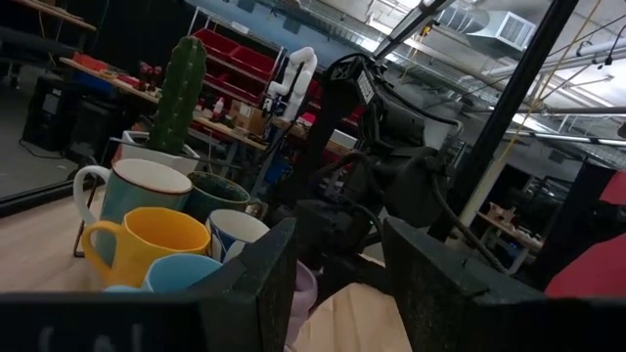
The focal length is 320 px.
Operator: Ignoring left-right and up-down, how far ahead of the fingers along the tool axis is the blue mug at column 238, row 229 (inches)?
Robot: 9.7 in
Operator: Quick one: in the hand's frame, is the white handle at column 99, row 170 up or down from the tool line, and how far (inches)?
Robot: 2.7 in down
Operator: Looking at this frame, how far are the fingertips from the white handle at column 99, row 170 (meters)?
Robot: 0.403 m
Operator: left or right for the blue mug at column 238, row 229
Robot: left
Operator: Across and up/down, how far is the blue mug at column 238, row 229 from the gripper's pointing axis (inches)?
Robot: 4.1 in left, then 5.3 in down
